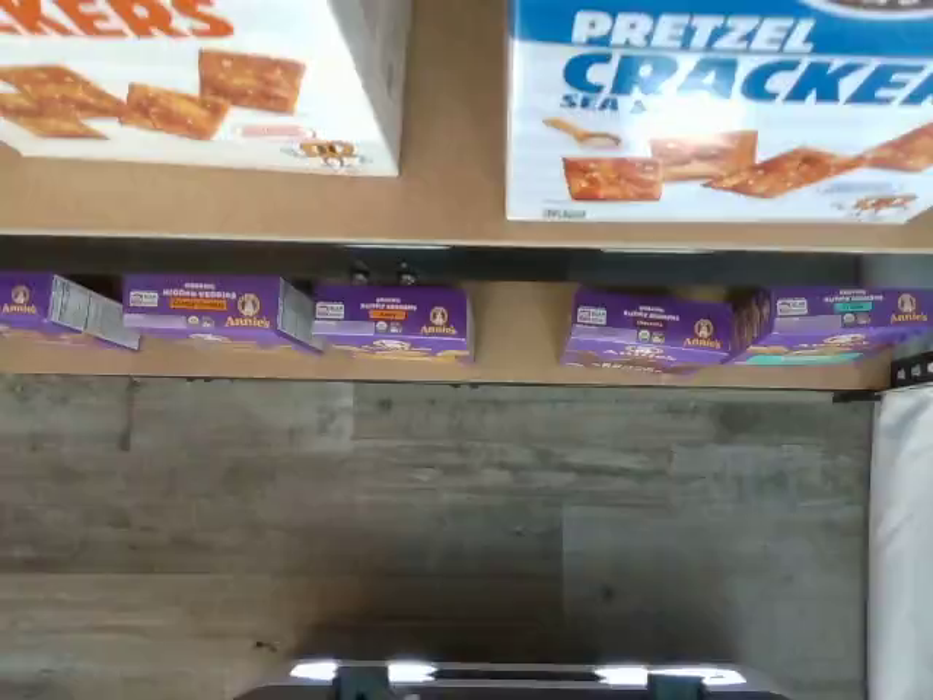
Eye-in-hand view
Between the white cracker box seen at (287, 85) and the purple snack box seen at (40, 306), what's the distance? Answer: The Euclidean distance from the white cracker box seen at (287, 85) to the purple snack box seen at (40, 306) measures 0.650 m.
